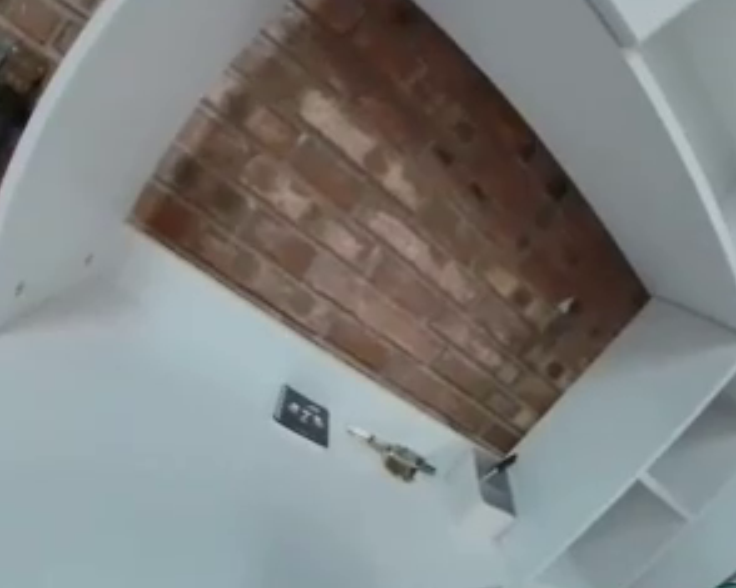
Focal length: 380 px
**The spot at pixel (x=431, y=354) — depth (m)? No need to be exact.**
It's about 0.65 meters away.

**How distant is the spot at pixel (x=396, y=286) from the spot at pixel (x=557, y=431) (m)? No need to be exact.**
Somewhere around 0.36 meters.

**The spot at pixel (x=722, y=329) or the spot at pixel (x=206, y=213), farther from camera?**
I'd go with the spot at pixel (x=206, y=213).

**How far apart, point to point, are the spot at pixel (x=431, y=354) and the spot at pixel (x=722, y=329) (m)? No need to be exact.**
I get 0.47 meters.

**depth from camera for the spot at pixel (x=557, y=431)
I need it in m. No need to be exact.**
The camera is 0.54 meters from the spot at pixel (x=557, y=431).

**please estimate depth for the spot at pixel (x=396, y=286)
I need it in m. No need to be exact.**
The spot at pixel (x=396, y=286) sits about 0.62 meters away.

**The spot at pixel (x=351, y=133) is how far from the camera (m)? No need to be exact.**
Maybe 0.56 meters.

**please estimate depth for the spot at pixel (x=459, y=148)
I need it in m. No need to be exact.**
It's roughly 0.57 meters from the lens.

